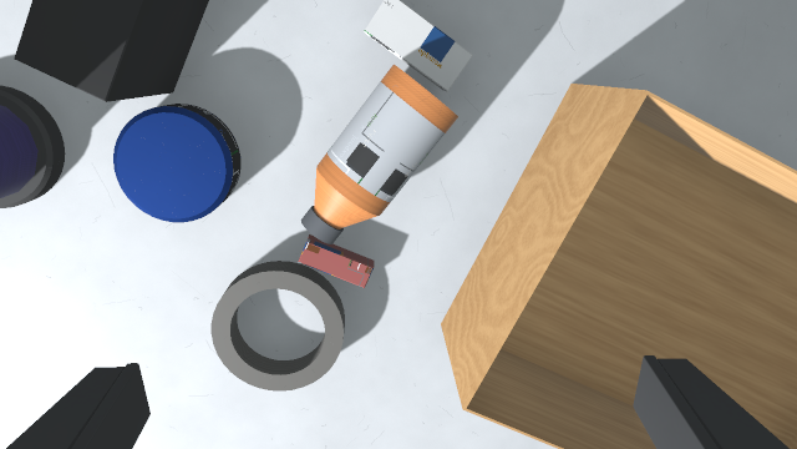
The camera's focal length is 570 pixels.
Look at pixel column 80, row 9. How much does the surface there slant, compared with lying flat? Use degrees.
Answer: 0 degrees.
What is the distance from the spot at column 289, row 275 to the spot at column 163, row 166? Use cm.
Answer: 12.2 cm.
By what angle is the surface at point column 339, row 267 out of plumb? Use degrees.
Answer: 90 degrees.
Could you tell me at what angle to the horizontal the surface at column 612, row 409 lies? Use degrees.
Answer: 90 degrees.
